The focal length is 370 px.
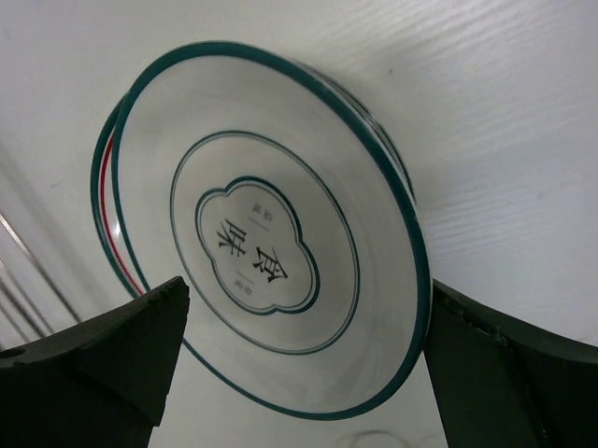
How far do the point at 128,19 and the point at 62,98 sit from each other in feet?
0.214

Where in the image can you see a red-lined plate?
[109,233]

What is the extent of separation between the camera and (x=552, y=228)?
175mm

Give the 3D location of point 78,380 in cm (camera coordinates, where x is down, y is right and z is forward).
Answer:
(3.2, -4.6, 7.6)

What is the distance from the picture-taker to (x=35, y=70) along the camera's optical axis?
209mm

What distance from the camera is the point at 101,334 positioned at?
0.286 ft

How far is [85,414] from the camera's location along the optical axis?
7.8 cm

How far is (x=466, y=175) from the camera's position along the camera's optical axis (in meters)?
0.175

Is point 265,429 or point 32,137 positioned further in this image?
point 265,429

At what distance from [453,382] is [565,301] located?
0.122 m

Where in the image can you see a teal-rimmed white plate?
[272, 242]

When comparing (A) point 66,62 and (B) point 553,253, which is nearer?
(B) point 553,253

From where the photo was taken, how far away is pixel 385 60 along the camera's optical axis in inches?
6.49

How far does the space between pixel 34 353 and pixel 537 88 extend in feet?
0.645

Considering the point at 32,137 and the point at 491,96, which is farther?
the point at 32,137

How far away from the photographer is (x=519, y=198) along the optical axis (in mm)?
173

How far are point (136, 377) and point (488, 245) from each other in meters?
0.168

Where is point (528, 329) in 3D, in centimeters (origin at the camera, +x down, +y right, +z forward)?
(2.5, 5.6, 8.9)

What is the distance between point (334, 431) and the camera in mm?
263
